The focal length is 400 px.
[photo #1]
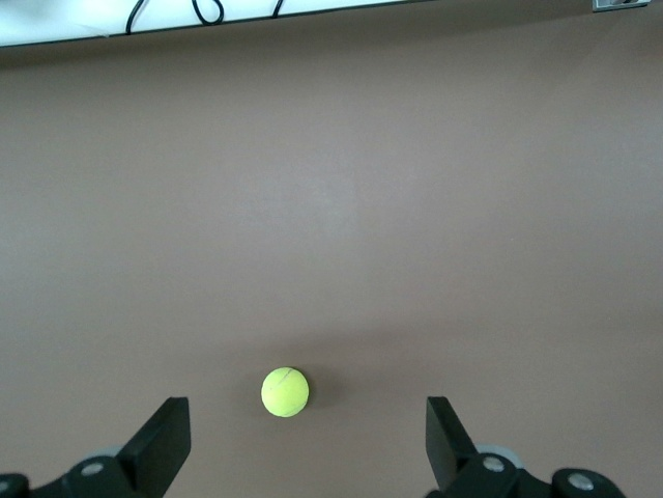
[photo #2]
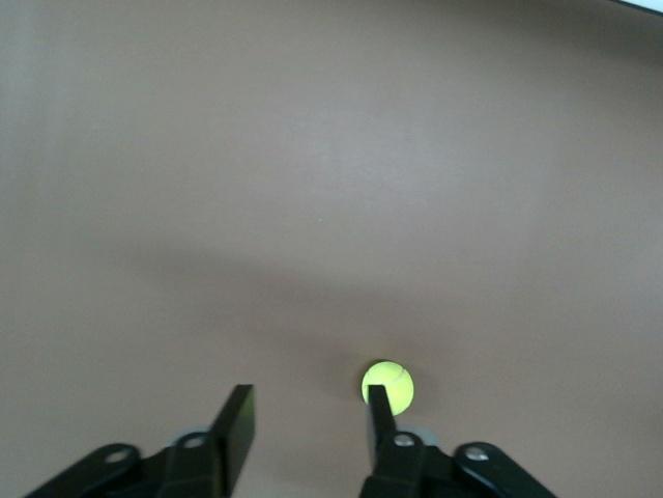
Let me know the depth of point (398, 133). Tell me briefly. Around 50.3 cm.
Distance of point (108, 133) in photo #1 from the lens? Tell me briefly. That's 58.4 cm.
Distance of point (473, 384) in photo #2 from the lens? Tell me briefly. I'd say 54.0 cm.
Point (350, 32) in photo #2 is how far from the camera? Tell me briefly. Looks like 48.8 cm.
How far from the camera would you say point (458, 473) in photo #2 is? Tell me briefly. Approximately 10.5 cm.
